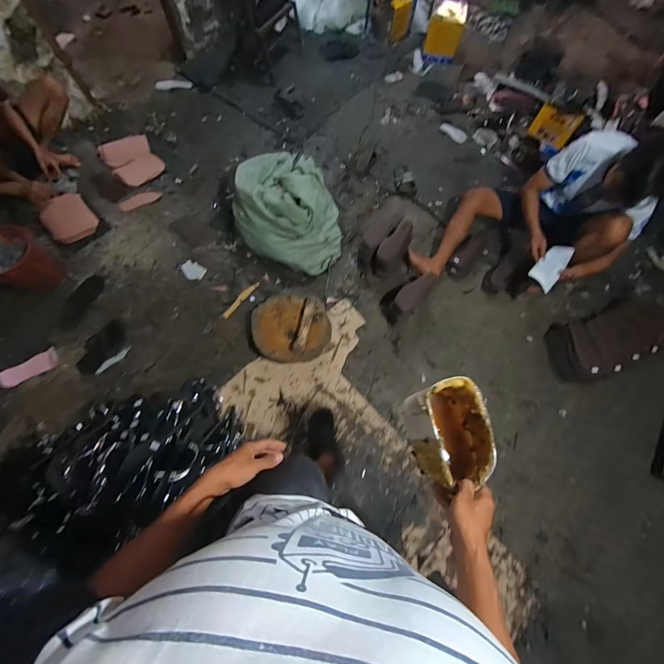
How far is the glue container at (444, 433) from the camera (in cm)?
63.6
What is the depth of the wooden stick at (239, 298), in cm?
156.1
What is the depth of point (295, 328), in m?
1.396
